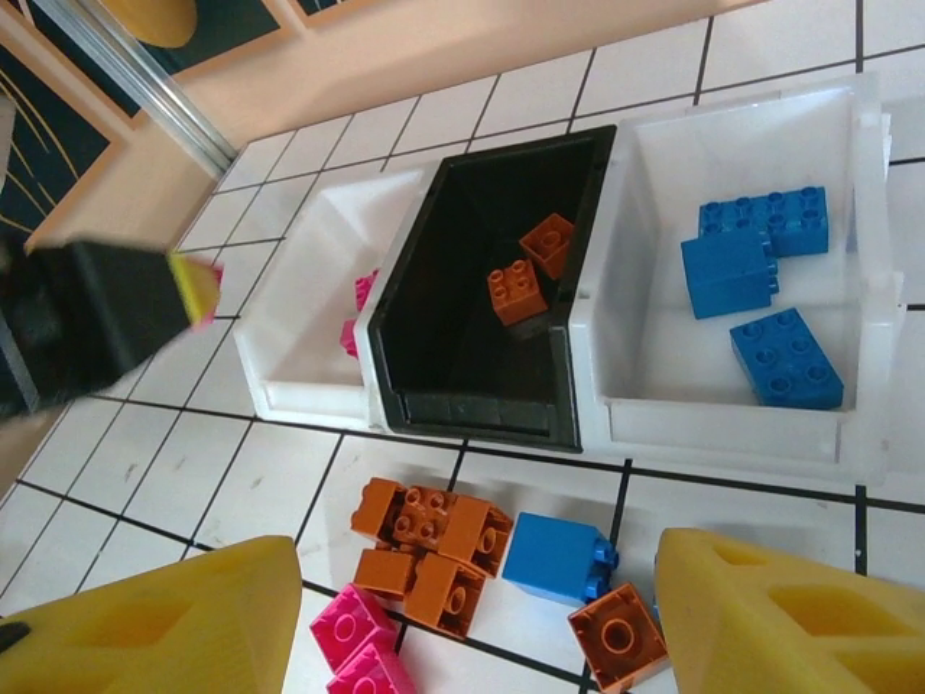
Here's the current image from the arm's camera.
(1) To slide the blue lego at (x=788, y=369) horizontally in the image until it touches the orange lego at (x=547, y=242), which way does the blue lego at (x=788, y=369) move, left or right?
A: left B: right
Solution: A
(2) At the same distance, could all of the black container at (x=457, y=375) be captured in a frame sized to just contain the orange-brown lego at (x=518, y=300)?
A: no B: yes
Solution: A
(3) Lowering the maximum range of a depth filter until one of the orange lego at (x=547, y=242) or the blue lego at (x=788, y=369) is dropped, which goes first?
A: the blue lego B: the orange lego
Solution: B
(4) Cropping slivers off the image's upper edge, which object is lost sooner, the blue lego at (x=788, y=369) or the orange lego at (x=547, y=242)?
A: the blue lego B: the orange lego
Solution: B
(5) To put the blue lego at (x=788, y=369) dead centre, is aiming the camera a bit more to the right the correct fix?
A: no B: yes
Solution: B
